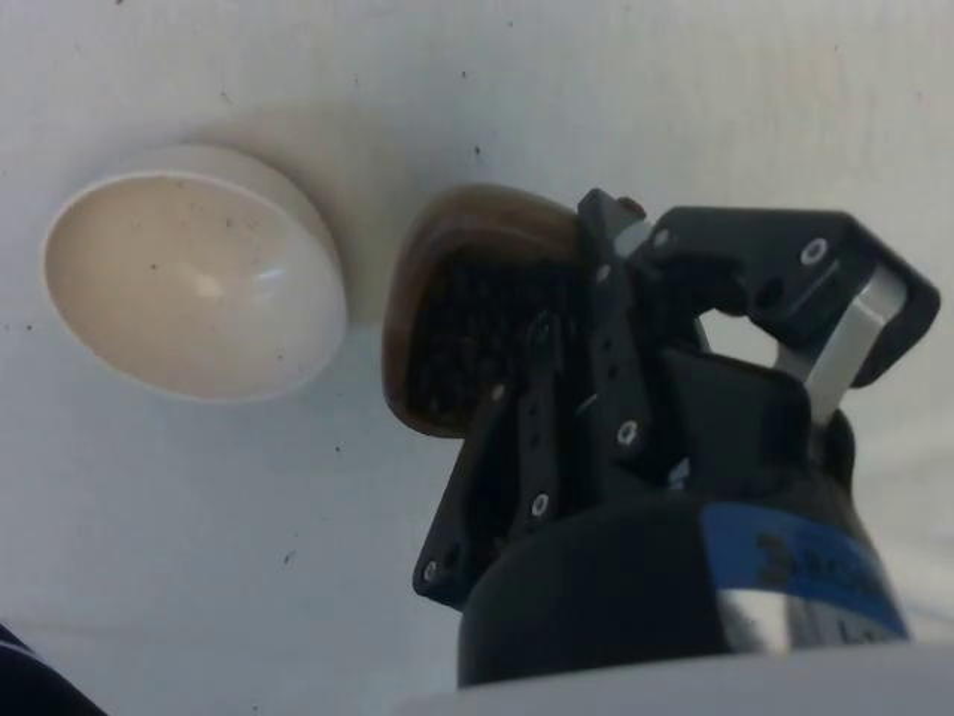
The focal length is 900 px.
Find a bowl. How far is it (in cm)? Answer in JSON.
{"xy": [191, 272], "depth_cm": 41.5}
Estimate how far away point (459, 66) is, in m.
0.353
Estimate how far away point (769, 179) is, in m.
0.386
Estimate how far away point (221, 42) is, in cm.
34.8
